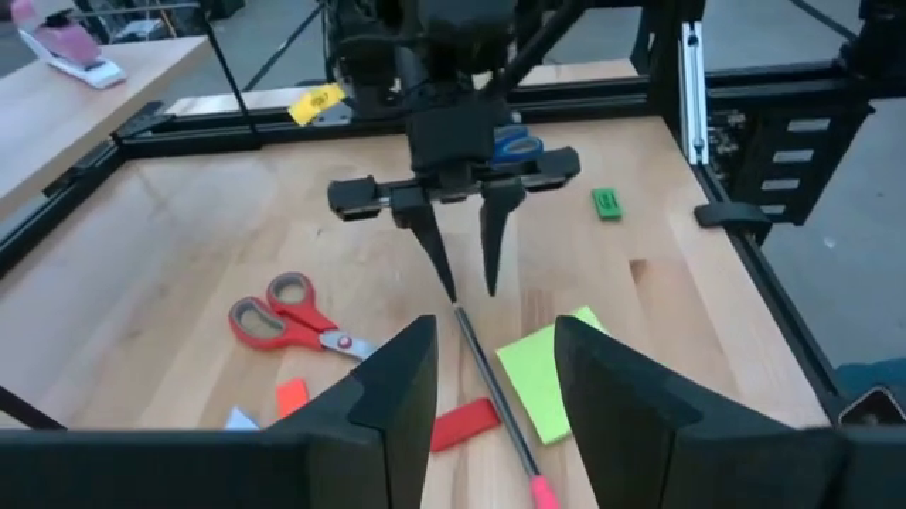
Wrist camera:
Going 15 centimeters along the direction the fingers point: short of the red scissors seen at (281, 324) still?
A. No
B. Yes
B
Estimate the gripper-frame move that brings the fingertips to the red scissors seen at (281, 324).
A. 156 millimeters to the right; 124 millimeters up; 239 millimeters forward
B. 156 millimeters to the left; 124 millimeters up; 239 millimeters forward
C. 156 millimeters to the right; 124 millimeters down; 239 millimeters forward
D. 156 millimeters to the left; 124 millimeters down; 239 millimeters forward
D
